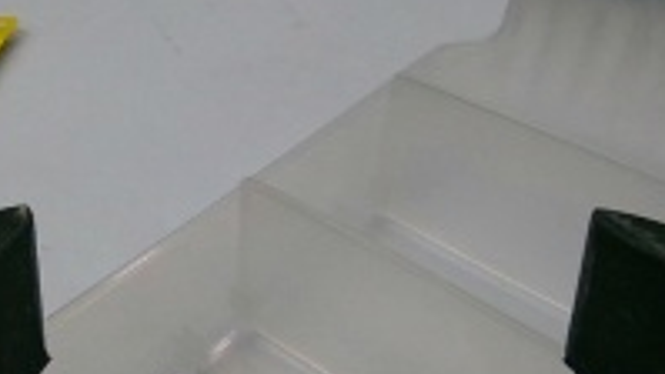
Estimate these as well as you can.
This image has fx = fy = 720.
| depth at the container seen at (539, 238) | 251 millimetres |
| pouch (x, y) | no pouch visible |
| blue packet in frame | N |
